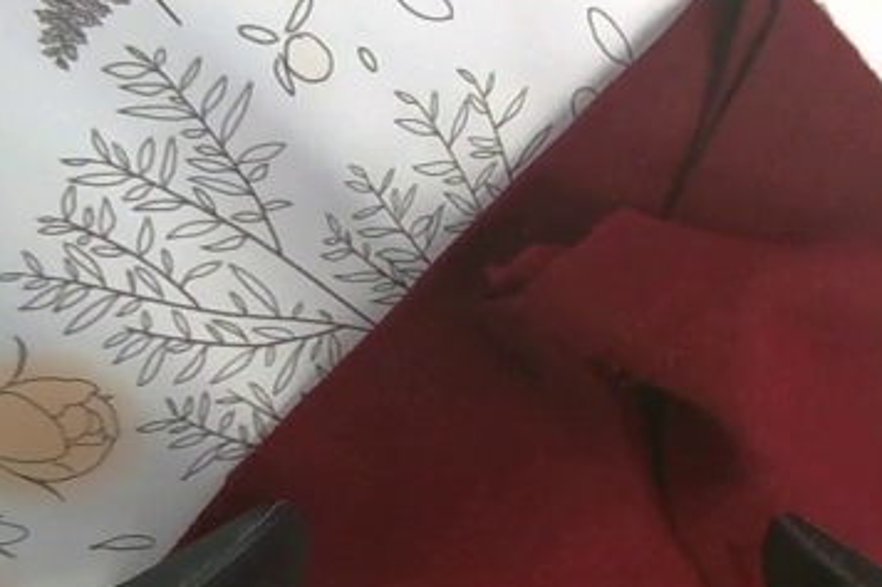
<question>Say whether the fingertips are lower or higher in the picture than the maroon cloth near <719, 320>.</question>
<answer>The fingertips are lower in the picture.</answer>
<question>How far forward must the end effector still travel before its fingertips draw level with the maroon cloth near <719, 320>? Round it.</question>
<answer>3cm forward.</answer>
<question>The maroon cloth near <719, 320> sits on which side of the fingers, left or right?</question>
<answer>Right, no doubt.</answer>
